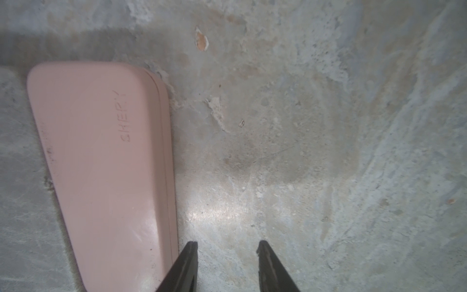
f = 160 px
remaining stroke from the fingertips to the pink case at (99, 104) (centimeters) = 2.9
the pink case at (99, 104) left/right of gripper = left
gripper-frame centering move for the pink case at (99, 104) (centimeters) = left by 7.1, up by 7.0
